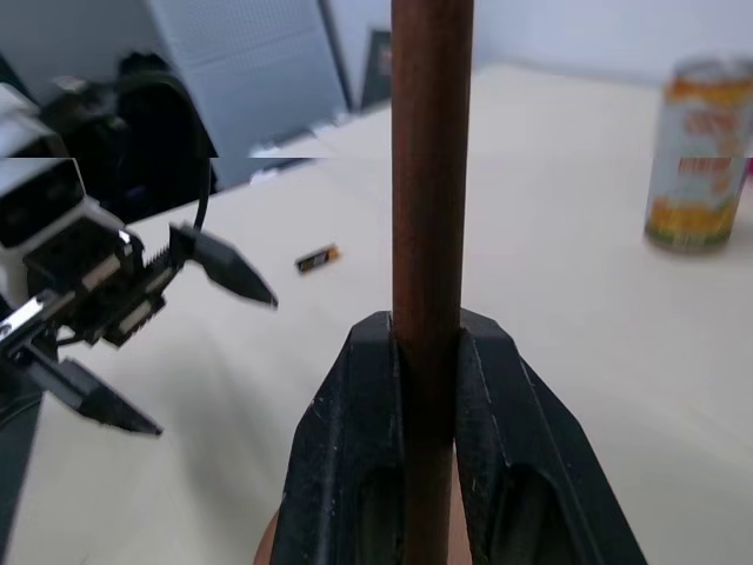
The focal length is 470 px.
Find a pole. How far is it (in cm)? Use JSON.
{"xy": [432, 30], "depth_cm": 6.9}
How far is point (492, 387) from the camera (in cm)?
6.7
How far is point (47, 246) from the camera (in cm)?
21.8
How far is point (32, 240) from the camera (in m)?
0.213
